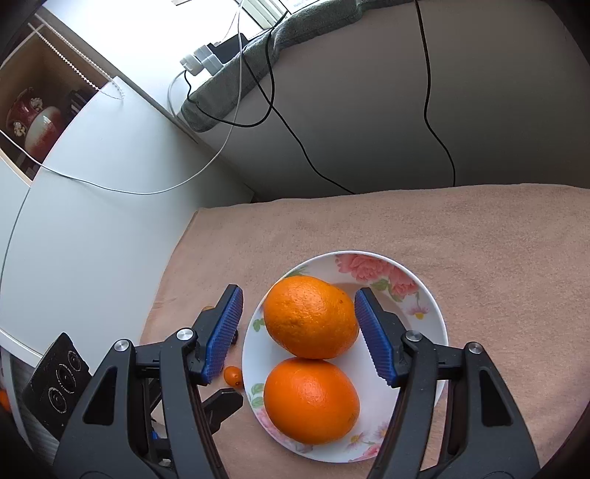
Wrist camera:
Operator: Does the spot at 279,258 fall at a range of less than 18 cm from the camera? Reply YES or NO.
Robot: NO
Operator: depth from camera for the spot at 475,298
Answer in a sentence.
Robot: Looking through the camera, the spot at 475,298 is about 13.0 cm away.
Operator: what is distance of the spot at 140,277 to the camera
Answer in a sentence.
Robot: The spot at 140,277 is at a depth of 39.9 cm.
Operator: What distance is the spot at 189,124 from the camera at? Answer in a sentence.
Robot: In camera coordinates, the spot at 189,124 has a depth of 42.4 cm.
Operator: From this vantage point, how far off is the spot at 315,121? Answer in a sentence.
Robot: The camera depth at the spot at 315,121 is 32.7 cm.
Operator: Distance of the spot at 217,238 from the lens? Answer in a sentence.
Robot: The distance between the camera and the spot at 217,238 comes out to 38.9 cm.
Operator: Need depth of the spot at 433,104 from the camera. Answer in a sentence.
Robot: The spot at 433,104 lies at roughly 22.1 cm from the camera.
